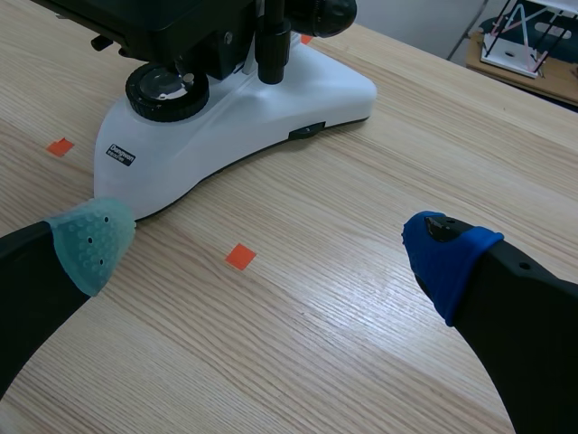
how far is it pixel (412, 199) to pixel (15, 183)
(Unit: m) 0.373
Does pixel (15, 183) lie farther from the camera than pixel (127, 167)? (yes/no) yes
what is distance of pixel (265, 380) to the camera
(Unit: m) 0.255
